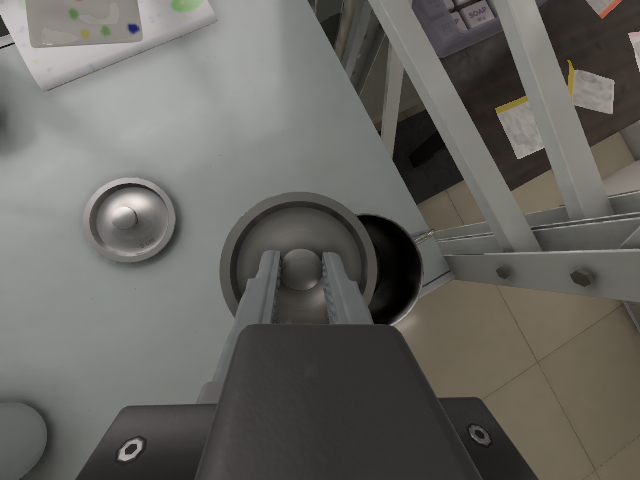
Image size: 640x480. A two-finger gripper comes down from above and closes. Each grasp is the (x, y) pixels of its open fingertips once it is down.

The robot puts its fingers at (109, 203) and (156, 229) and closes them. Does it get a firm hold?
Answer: Yes

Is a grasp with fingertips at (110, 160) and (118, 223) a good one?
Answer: No

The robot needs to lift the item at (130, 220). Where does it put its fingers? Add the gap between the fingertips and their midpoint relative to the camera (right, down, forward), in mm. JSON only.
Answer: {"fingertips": [[125, 240], [138, 199]], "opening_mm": 47, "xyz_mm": [-206, -22, 280]}

